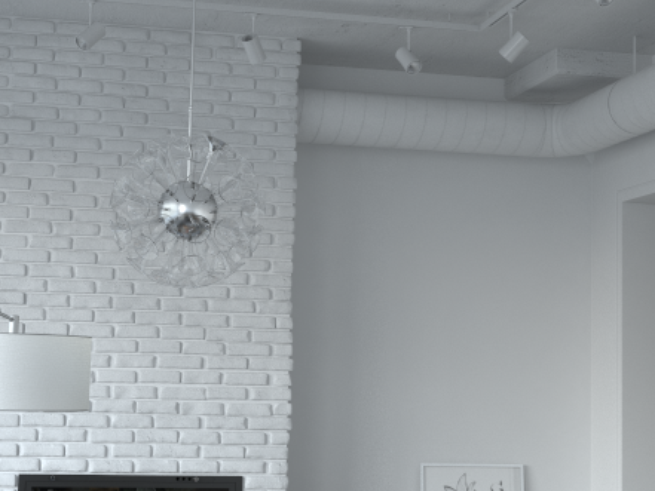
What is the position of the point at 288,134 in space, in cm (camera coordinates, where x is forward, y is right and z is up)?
(717, -21, 61)

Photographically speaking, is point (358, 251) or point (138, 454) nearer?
point (138, 454)

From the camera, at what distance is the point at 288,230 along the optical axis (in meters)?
7.11

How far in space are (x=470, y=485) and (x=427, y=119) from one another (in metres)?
2.17

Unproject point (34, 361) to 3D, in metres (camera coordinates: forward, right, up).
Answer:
(3.43, -0.77, -0.30)

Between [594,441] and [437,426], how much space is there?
98 cm

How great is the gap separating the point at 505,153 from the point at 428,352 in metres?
1.26

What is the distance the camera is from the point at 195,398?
6907 mm

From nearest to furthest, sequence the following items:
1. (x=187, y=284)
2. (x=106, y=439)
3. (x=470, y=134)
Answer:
(x=187, y=284) < (x=106, y=439) < (x=470, y=134)

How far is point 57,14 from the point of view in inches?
269

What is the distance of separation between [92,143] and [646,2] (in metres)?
2.90

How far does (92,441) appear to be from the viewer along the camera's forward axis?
676cm

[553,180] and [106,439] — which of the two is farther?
[553,180]

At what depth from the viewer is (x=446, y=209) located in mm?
7949

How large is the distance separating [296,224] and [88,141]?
1.42m

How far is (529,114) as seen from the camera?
7.62 meters

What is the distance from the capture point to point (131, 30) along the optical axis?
701 centimetres

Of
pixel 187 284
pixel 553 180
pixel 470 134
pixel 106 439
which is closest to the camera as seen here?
pixel 187 284

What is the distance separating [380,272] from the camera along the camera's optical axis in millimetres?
7820

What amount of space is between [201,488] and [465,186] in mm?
2480

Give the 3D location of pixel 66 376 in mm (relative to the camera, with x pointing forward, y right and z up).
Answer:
(3488, -696, -348)

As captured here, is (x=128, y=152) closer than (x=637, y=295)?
Yes

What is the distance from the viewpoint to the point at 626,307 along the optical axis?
7724mm
